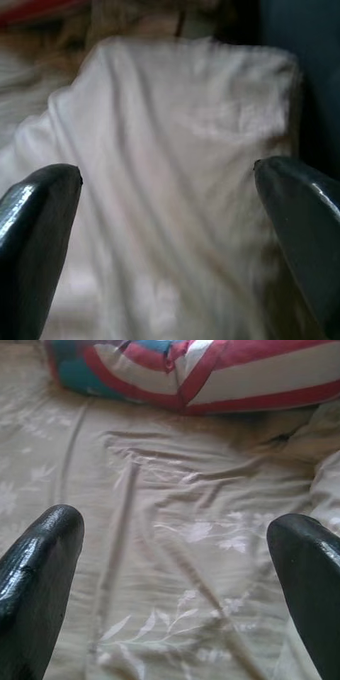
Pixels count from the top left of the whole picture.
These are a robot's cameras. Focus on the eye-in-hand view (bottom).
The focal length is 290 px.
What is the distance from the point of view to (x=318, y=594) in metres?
0.076

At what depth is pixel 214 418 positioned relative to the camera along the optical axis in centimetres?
78.2

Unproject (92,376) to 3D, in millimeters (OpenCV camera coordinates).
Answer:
(-222, -381, 790)

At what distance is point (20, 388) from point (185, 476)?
0.638 metres

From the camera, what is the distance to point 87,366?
2.549ft

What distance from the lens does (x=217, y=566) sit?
455mm

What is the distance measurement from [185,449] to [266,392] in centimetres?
21.9

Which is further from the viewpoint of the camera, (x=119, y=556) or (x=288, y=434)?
(x=288, y=434)

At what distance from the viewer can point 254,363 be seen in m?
0.612

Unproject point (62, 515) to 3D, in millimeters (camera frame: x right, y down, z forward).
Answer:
(-35, 2, 90)

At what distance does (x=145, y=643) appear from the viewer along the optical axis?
35.6cm

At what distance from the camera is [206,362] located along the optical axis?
671 millimetres

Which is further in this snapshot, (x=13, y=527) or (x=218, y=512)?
(x=218, y=512)

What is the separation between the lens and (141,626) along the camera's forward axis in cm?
37.5

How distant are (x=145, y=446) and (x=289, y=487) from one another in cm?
33.6

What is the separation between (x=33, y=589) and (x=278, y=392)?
68.8 cm

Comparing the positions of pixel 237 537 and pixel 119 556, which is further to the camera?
pixel 237 537
